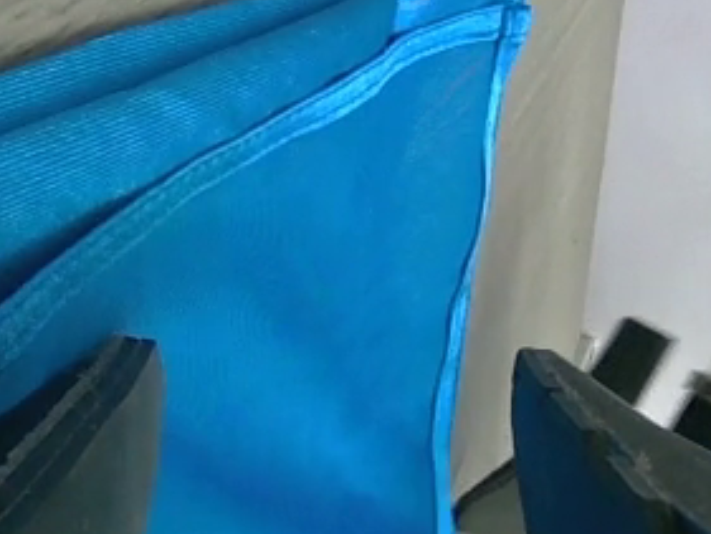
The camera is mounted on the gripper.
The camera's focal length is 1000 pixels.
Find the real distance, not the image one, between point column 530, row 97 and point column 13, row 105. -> Roughly 29.2 centimetres in a straight line.
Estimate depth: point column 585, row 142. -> Its depth is about 53.7 centimetres.
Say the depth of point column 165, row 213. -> It's roughly 14.6 centimetres from the lens.
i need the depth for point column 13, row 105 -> I'd estimate 11.7 centimetres.
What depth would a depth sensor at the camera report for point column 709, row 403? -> The depth is 38.5 centimetres.
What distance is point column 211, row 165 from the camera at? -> That's 15.2 centimetres.
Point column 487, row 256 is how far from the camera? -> It's roughly 37.9 centimetres from the lens.
